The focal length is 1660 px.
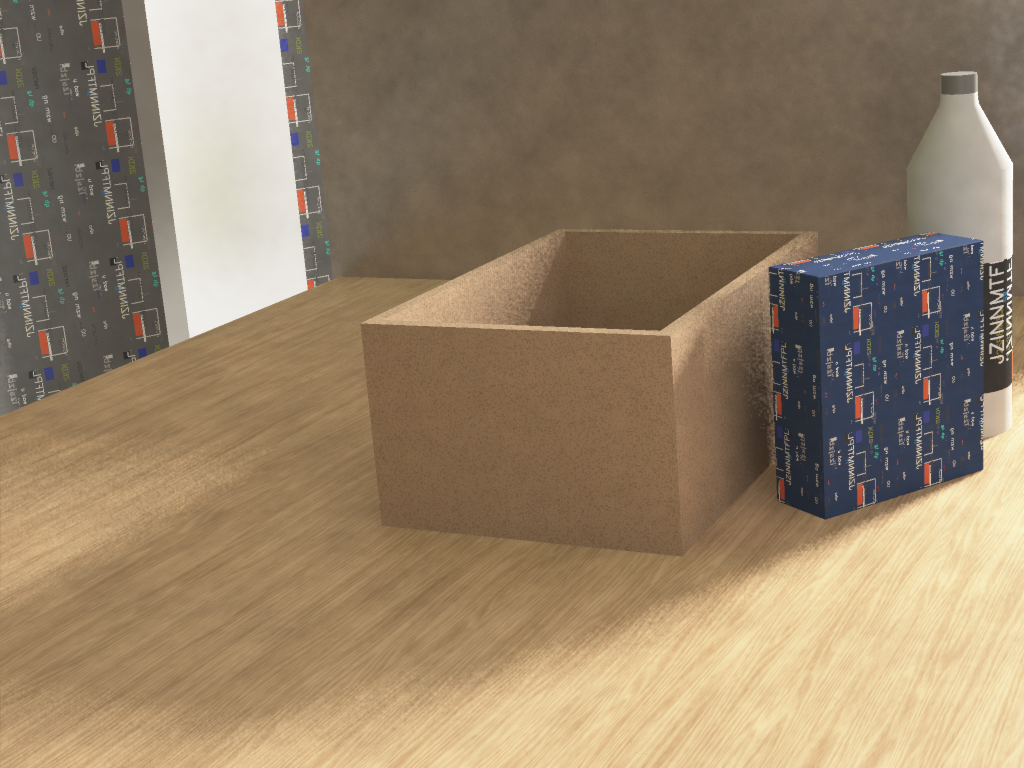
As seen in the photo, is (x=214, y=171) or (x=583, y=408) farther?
(x=214, y=171)

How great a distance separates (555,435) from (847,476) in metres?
0.232

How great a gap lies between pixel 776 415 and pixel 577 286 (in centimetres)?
36.6

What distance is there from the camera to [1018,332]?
1.772 m

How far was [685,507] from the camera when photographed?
1.237 m

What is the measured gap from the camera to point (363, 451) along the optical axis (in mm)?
1548

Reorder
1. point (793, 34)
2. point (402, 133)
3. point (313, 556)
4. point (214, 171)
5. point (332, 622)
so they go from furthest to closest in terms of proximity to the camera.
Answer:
point (214, 171) > point (402, 133) > point (793, 34) > point (313, 556) > point (332, 622)

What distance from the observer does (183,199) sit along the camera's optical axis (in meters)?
3.781

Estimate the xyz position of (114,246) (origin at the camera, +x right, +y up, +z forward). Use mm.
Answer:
(-1014, 351, 4234)

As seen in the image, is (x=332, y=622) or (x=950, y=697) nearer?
(x=950, y=697)

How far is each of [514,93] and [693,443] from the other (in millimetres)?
999

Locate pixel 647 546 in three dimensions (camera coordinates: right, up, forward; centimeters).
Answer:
(10.2, -12.2, 124.7)

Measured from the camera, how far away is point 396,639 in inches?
44.60

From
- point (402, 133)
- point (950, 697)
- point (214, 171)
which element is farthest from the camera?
point (214, 171)

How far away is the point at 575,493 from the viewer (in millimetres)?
1262

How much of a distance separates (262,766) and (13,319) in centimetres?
336.8

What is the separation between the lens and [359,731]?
100.7 centimetres

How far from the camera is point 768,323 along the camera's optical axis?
55.01 inches

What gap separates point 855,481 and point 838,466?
0.024 metres

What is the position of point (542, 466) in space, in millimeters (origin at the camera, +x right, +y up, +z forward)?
(23, -63, 1268)

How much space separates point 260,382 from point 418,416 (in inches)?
21.73

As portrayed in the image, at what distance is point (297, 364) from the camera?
188.2cm
